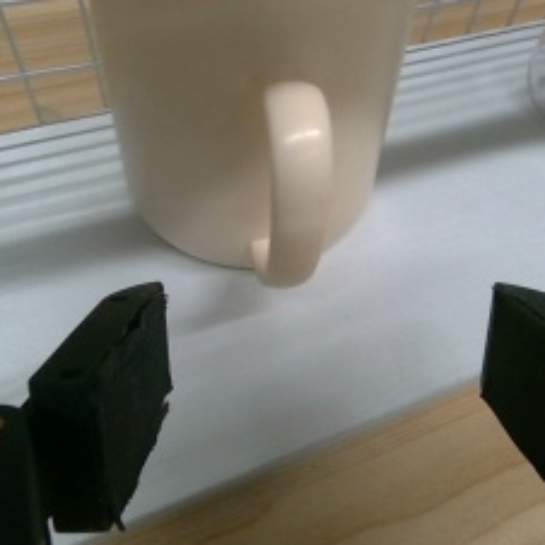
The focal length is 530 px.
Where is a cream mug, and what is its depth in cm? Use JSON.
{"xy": [247, 124], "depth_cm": 11.8}
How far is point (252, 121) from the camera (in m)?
0.12
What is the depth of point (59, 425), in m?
0.07
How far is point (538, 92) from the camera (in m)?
0.21
